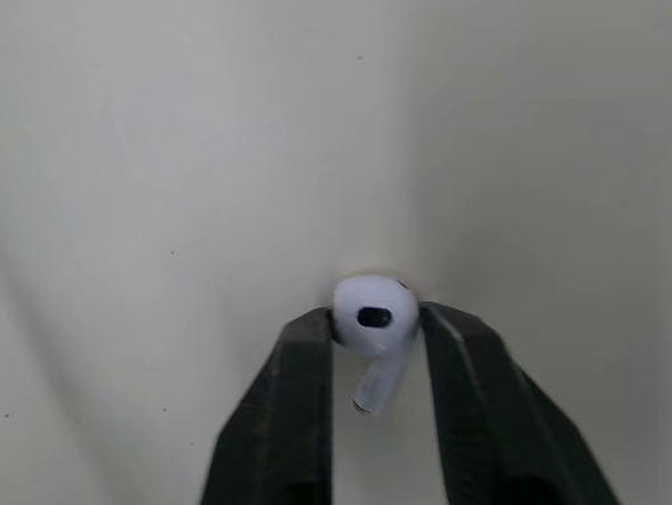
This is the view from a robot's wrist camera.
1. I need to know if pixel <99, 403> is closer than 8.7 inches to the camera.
yes
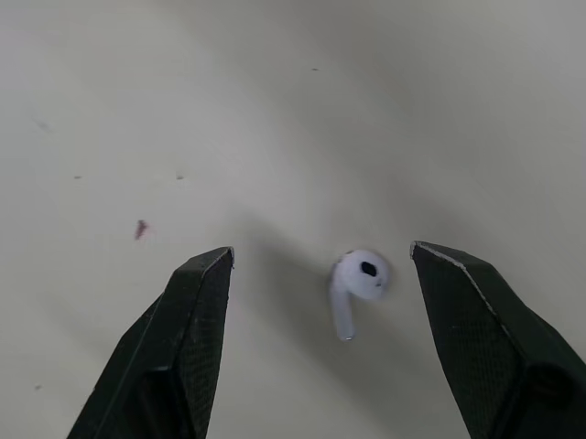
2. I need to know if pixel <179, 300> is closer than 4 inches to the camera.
yes
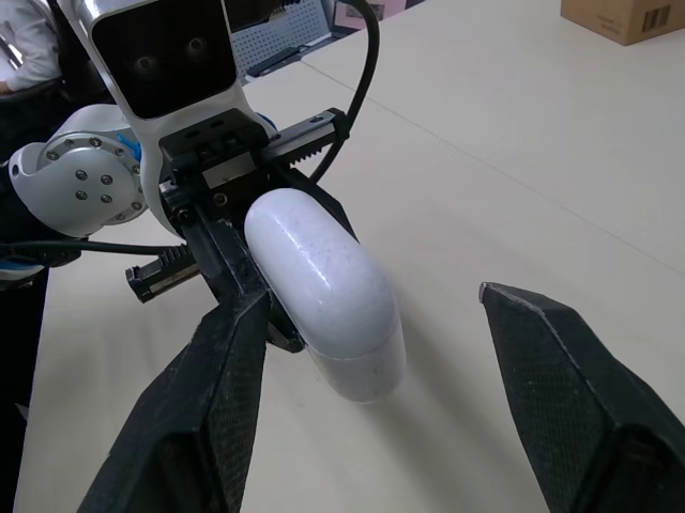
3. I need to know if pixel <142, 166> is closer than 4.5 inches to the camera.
no
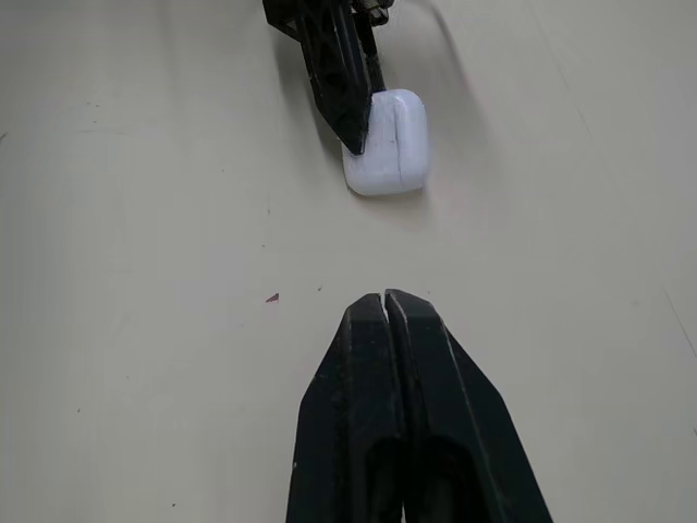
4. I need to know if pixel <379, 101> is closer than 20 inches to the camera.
yes
